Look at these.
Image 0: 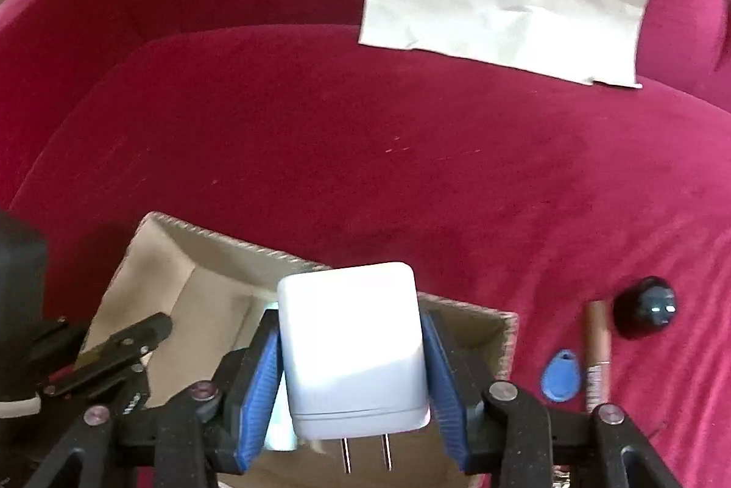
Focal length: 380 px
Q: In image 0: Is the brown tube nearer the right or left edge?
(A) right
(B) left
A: (A)
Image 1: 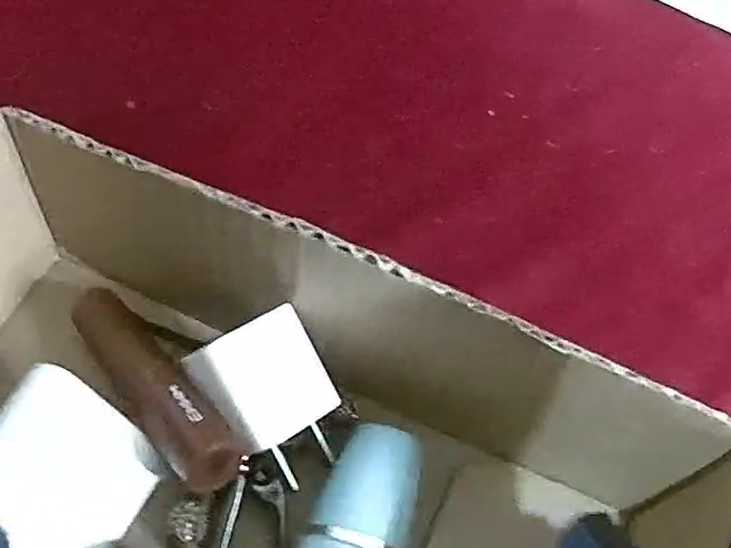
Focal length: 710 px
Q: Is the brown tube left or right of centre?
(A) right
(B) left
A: (B)
